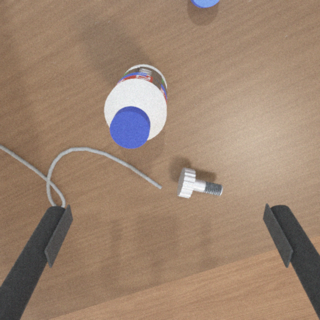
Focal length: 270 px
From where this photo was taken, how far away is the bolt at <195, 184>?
The bolt at <195, 184> is at a depth of 0.351 m.
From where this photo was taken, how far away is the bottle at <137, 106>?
The bottle at <137, 106> is at a depth of 0.212 m.
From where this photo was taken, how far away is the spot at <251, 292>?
The spot at <251, 292> is at a depth of 1.634 m.
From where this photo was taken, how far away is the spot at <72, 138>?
The spot at <72, 138> is at a depth of 0.353 m.
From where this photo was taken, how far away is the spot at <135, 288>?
The spot at <135, 288> is at a depth of 0.488 m.
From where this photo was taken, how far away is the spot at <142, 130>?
The spot at <142, 130> is at a depth of 0.204 m.
